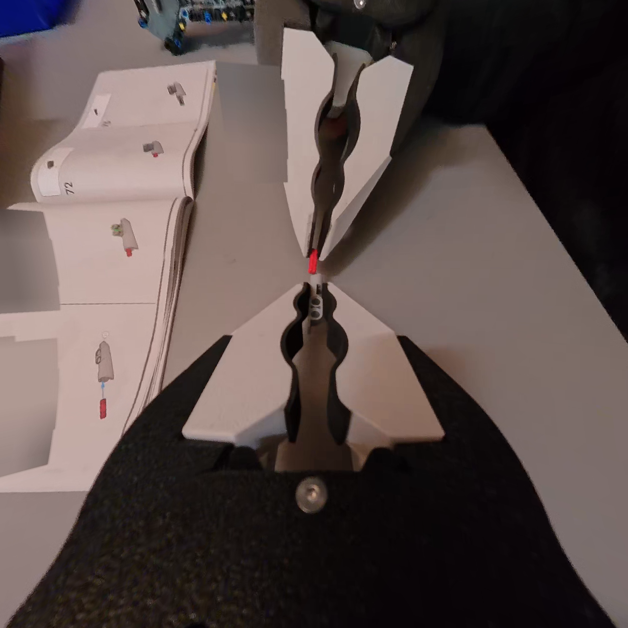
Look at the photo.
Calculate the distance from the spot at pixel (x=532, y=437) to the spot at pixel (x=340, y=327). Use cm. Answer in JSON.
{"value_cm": 12.5}

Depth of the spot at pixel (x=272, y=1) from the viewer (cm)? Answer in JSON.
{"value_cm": 11.7}

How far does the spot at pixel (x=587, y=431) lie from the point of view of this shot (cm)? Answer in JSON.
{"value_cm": 13.7}

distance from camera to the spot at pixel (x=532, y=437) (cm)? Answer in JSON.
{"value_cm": 13.7}

